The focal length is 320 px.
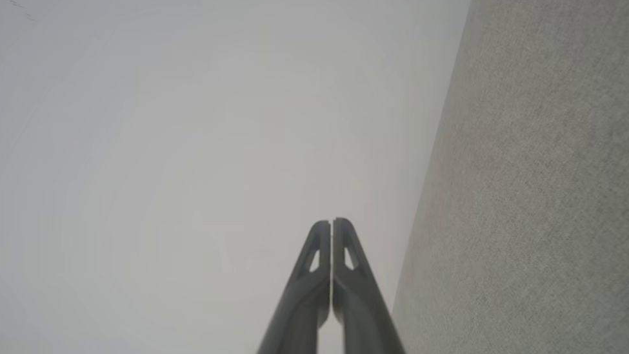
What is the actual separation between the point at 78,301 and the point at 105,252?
0.502 feet

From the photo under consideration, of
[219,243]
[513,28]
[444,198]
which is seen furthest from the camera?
[219,243]

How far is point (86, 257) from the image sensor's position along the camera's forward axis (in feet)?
2.05

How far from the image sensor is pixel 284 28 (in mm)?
469

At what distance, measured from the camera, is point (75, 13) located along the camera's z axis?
44.5cm

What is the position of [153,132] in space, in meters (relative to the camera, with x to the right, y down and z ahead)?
(-0.265, -0.072, 0.528)

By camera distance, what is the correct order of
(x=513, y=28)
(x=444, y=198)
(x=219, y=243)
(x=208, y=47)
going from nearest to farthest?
(x=513, y=28)
(x=444, y=198)
(x=208, y=47)
(x=219, y=243)

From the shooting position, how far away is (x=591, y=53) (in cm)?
15.1

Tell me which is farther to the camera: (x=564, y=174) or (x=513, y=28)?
(x=513, y=28)

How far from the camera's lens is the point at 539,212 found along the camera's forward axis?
0.19 metres

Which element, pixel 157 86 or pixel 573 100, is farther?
pixel 157 86

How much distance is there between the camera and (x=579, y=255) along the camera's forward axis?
0.514 feet

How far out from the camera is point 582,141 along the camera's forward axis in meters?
0.16

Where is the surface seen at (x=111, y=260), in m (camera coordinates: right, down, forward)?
(-0.397, 0.164, 0.629)

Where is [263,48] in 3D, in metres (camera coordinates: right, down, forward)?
(-0.077, -0.194, 0.480)

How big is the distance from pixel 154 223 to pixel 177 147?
0.16 meters

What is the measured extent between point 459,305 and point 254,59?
422 millimetres

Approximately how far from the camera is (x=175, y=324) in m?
0.71

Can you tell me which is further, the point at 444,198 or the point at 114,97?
the point at 114,97

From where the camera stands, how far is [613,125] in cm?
13.9

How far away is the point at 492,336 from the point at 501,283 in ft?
0.14

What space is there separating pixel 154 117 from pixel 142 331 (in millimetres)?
497

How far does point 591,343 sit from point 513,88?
0.531 ft
